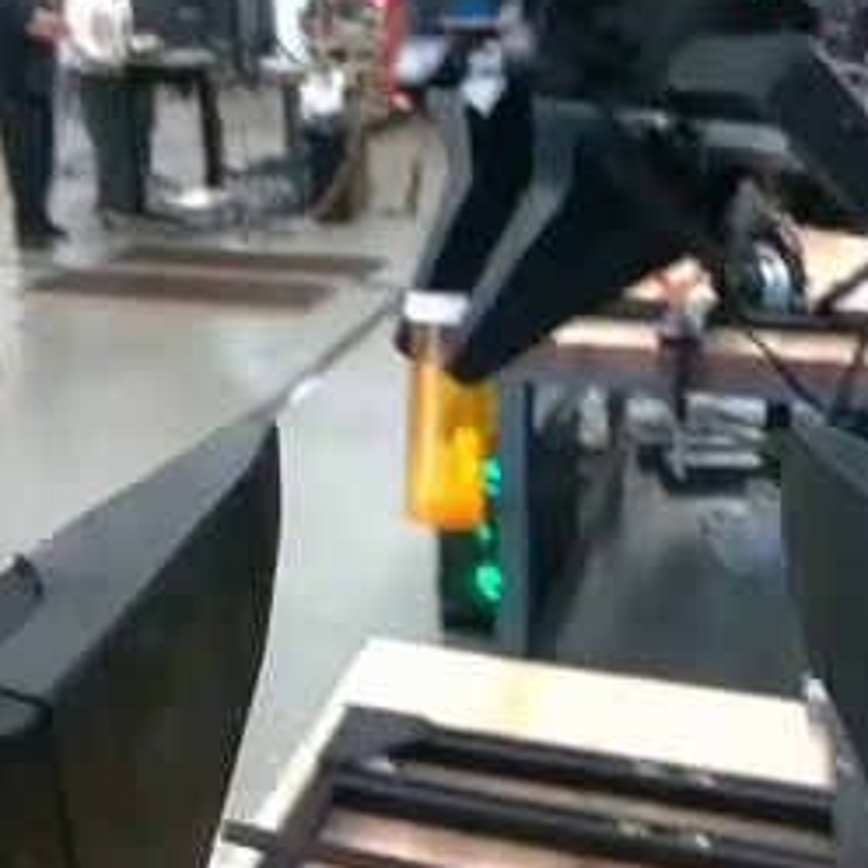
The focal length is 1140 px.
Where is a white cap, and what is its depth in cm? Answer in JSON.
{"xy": [432, 306], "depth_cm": 30.0}
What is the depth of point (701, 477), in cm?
255.5
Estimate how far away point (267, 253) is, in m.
5.790
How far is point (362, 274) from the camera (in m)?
5.380
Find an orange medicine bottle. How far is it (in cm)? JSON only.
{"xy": [449, 411], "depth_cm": 29.2}
